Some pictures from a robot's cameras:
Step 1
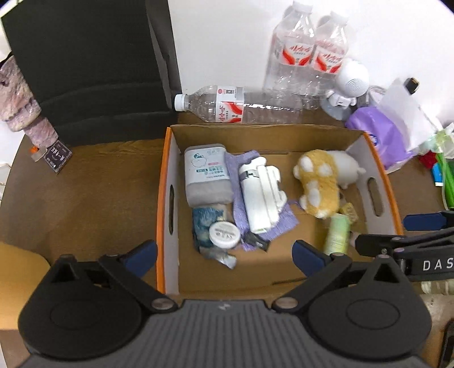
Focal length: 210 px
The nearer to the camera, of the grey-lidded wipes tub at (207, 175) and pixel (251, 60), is the grey-lidded wipes tub at (207, 175).
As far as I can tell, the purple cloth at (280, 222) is 29.4 cm from the camera.
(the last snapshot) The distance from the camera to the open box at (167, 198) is 25.7 cm.
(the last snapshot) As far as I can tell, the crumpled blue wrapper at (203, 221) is 28.5 cm from the camera.
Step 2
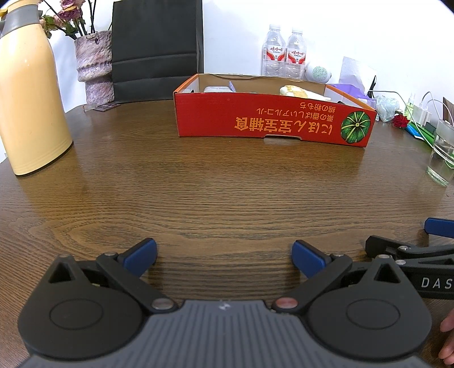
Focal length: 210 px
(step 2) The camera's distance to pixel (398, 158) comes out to 30.2 cm.
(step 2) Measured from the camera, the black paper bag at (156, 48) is 44.2 cm away.
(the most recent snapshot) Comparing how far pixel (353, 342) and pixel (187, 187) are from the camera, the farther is pixel (187, 187).
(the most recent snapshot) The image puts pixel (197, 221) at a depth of 18.3 cm.
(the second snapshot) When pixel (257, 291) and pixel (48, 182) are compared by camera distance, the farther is pixel (48, 182).
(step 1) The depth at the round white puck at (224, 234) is 27.2 cm.
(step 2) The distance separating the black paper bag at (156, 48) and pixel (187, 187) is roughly 45.3 cm.
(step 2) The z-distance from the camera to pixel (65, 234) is 16.0 cm.
